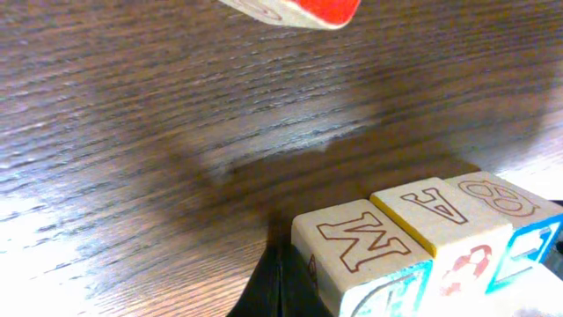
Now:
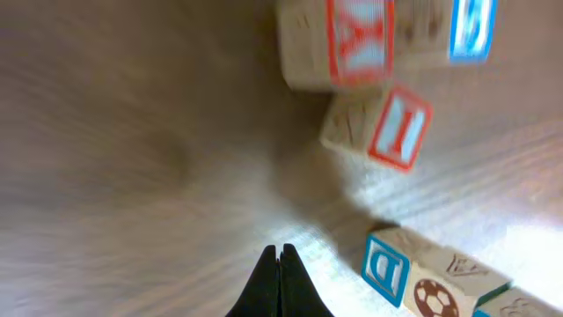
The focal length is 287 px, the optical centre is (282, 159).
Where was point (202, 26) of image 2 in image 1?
out of view
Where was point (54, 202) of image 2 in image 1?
out of view
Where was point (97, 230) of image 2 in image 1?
out of view
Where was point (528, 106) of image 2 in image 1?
out of view
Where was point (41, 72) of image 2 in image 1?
out of view
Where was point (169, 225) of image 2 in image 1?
out of view
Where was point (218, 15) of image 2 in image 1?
out of view
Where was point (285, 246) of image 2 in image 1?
on the gripper
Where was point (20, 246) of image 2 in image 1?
out of view
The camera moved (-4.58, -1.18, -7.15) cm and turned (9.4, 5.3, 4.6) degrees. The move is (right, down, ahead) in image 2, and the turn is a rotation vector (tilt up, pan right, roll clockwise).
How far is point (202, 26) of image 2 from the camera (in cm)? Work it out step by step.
In image 1: out of view, so can't triangulate
Estimated depth ≈ 9.7 cm
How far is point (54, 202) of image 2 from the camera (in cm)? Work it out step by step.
In image 1: out of view, so can't triangulate
Estimated depth ≈ 8.9 cm
